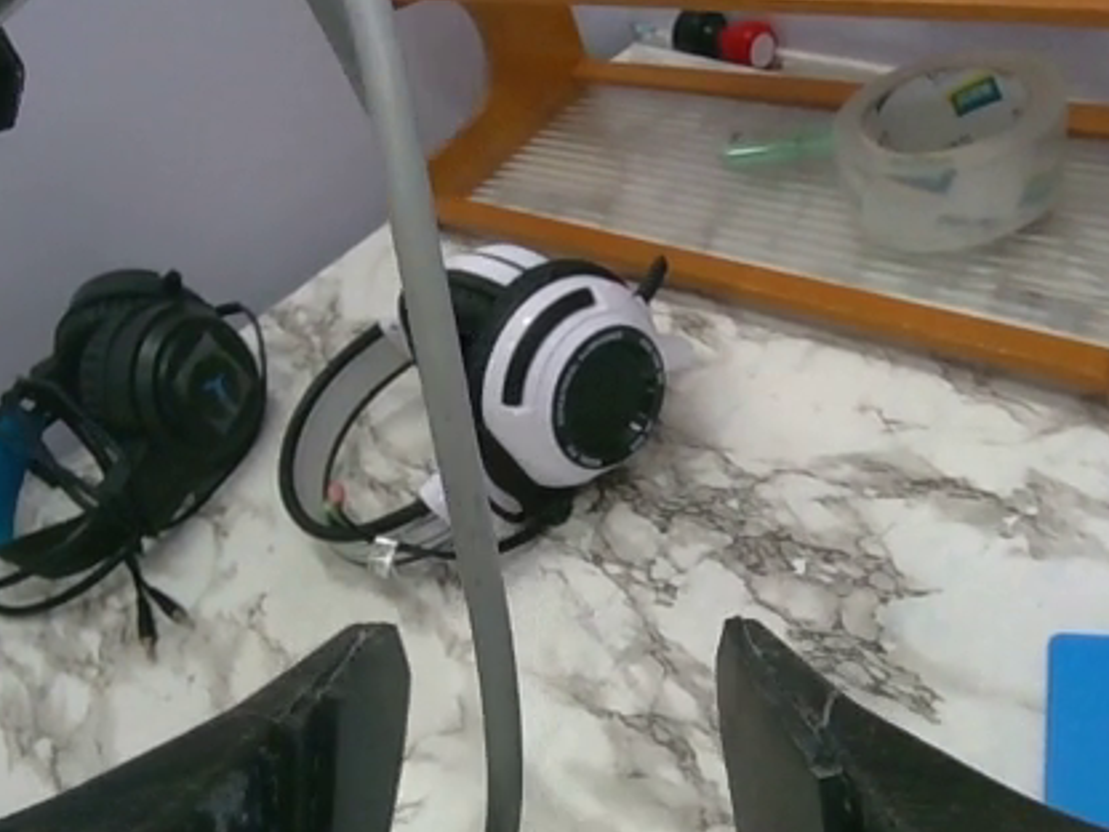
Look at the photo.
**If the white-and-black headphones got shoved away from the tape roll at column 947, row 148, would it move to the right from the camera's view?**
no

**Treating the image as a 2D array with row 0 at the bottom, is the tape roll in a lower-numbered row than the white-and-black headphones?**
no

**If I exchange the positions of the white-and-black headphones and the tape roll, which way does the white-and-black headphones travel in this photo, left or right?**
right

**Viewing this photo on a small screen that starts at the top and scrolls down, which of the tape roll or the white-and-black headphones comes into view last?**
the white-and-black headphones

